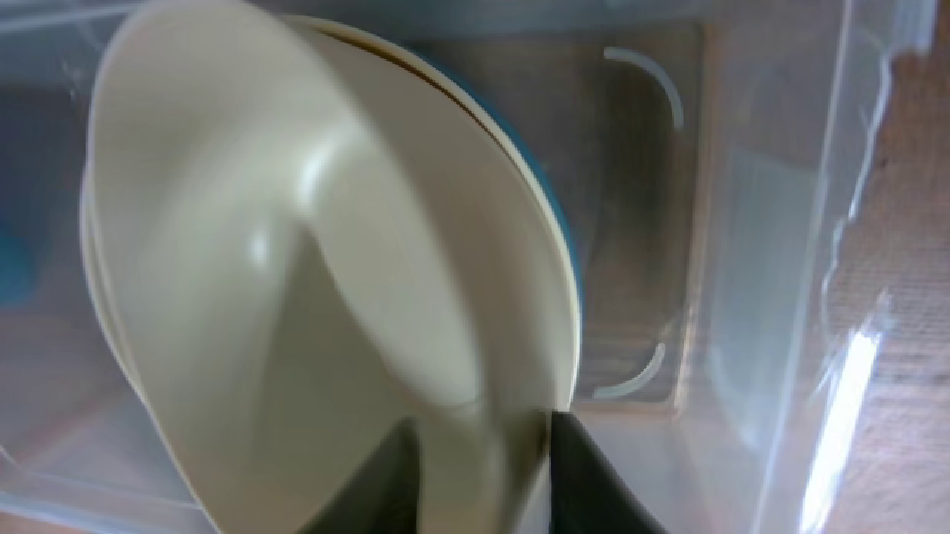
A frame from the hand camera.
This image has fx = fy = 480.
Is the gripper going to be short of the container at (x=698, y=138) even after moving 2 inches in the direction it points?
yes
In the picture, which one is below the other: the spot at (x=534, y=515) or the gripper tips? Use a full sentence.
The spot at (x=534, y=515) appears below the gripper tips in the picture.
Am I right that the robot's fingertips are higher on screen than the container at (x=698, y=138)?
No.
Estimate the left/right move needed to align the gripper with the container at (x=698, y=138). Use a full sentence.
To be in line with the container at (x=698, y=138), the fingertips should slide 3 inches to the right.
